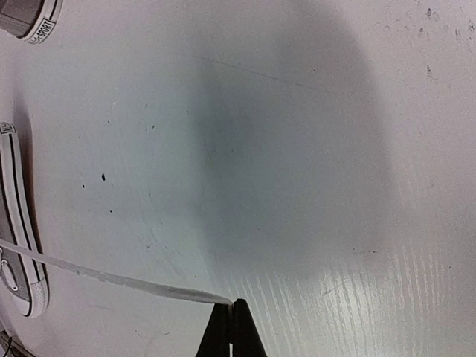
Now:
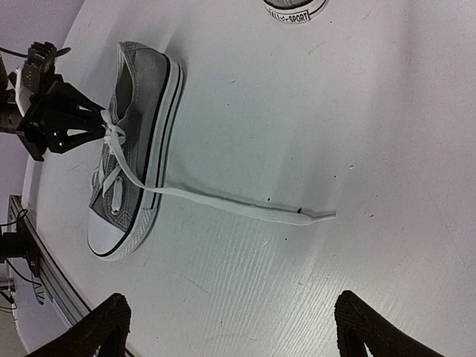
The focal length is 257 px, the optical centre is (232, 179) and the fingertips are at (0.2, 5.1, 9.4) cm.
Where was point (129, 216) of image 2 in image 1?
[25, 290]
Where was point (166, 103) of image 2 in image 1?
[10, 187]
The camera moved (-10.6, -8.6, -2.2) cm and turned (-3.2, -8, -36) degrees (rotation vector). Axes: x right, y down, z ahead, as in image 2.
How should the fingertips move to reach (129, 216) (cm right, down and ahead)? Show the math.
Match in image 1: (25, 290)
Lens distortion: too large to triangulate
Estimated depth ≈ 25.5 cm
Right of the camera ≈ -10.9 cm
Down from the camera ≈ 3.9 cm
From the fingertips = (right, down, depth) - fingertips = (-10.9, 3.9, 25.5) - (0.2, 5.1, 9.4) = (-11.1, -1.2, 16.1) cm
If I closed now, would that point be between the fingertips? no
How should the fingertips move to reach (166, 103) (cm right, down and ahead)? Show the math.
Match in image 1: (10, 187)
Lens distortion: too large to triangulate
Estimated depth ≈ 26.1 cm
Right of the camera ≈ -7.1 cm
Down from the camera ≈ -8.1 cm
From the fingertips = (right, down, depth) - fingertips = (-7.1, -8.1, 26.1) - (0.2, 5.1, 9.4) = (-7.3, -13.2, 16.7) cm
If I closed now, would that point be between the fingertips? no
